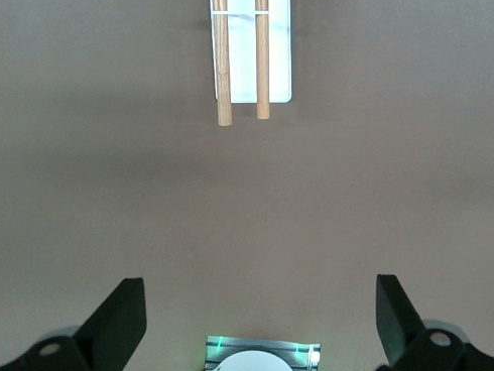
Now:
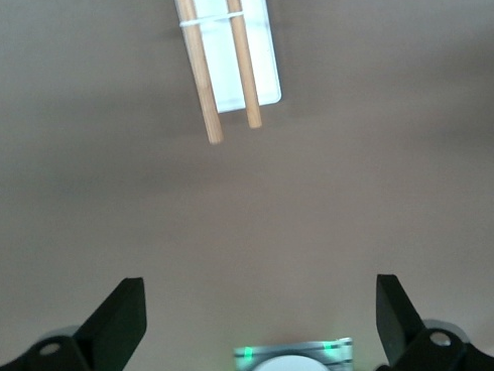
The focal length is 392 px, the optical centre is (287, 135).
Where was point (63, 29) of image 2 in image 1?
[102, 5]
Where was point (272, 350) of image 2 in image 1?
[244, 343]
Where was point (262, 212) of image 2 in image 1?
[256, 205]
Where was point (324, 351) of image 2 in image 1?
[293, 353]
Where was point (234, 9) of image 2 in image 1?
[261, 8]
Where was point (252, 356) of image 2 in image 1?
[224, 346]
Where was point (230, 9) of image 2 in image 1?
[257, 7]
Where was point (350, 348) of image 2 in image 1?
[318, 354]
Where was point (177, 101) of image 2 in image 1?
[195, 87]
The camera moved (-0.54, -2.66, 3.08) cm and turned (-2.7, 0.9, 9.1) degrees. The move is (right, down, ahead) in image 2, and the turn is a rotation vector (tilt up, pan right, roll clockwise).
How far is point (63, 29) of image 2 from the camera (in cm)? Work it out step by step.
Same point in image 1: (102, 5)
Lens distortion: small
Corrected for the turn = (102, 5) rotated by (2.7, -0.9, -9.1) degrees = (71, 15)
Parallax in y = 15 - 29 = -14 px
Pixels from centre = 15 - 135 = -120 px
Depth = (focal length * move down - pixels from centre * move ahead) / parallax = (392 * (-2.66) - (-120) * 3.08) / (-14) = (-1042.72 - (-369.6)) / (-14) = -673.12 / (-14) = 48.1 cm
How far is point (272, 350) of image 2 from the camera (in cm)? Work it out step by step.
Same point in image 1: (244, 343)
Lens distortion: small
Corrected for the turn = (244, 343) rotated by (2.7, -0.9, -9.1) degrees = (270, 325)
Parallax in y = 325 - 350 = -25 px
Pixels from centre = 325 - 135 = 190 px
Depth = (focal length * move down - pixels from centre * move ahead) / parallax = (392 * (-2.66) - 190 * 3.08) / (-25) = (-1042.72 - 585.2) / (-25) = -1627.92 / (-25) = 65.1 cm
